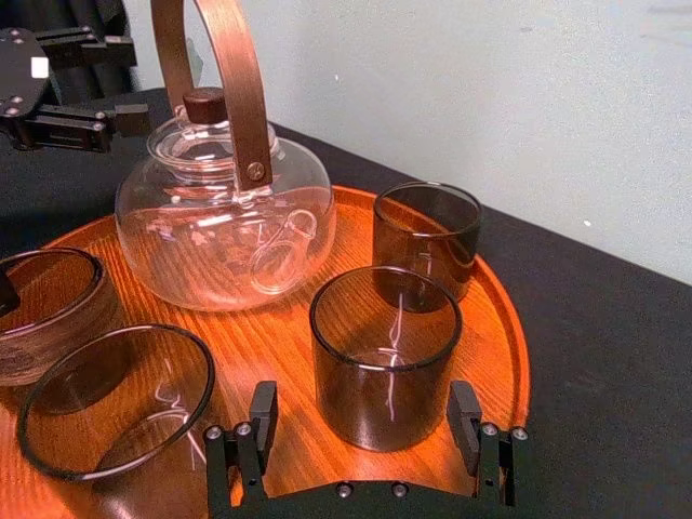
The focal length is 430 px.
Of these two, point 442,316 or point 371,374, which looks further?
point 442,316

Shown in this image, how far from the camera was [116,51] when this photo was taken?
0.986 ft

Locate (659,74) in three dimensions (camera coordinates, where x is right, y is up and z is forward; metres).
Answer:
(0.198, 0.122, 0.269)

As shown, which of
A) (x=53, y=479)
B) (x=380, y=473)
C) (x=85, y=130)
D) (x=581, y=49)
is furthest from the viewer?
(x=581, y=49)

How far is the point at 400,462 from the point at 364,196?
23.0cm

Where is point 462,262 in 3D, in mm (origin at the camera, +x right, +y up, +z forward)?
(68, 2, 254)

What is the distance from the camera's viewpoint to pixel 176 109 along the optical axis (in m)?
0.293

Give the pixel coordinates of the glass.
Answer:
(386, 358)

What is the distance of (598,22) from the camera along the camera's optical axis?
28.0 centimetres

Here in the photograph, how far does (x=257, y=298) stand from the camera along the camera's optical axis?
0.834 ft

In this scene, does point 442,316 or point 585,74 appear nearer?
point 442,316

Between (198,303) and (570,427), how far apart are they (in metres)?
0.212

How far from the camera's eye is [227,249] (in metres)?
0.236

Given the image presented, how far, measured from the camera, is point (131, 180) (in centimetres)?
26.1

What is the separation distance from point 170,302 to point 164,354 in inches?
3.22

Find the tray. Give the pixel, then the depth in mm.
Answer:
[500,325], 256 mm

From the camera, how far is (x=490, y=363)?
235mm

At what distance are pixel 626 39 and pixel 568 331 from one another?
193 mm

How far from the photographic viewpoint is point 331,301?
0.199m
